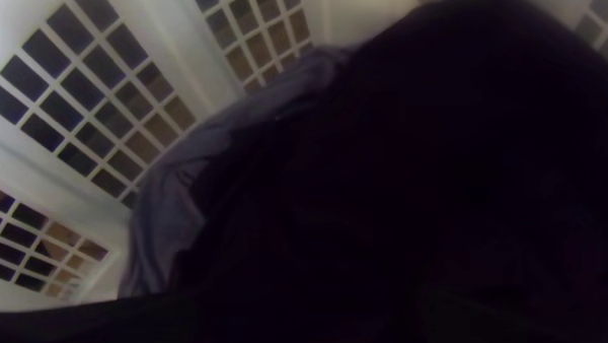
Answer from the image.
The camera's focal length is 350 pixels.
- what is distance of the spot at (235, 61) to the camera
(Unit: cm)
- 28.0 centimetres.
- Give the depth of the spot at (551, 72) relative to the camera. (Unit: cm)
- 15.0 centimetres.
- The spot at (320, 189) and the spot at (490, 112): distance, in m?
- 0.107 metres.
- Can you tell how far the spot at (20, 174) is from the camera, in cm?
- 19.1 centimetres.
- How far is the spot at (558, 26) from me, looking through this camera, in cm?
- 14.3 centimetres.
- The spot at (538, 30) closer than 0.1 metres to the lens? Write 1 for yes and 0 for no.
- 0
